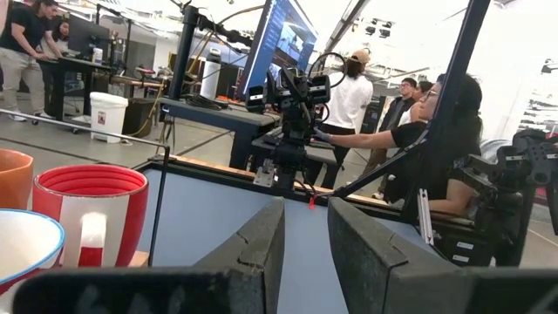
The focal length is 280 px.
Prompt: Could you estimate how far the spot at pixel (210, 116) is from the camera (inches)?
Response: Close to 45.6 inches.

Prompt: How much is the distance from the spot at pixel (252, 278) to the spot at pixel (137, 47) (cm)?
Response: Around 511.5 centimeters.

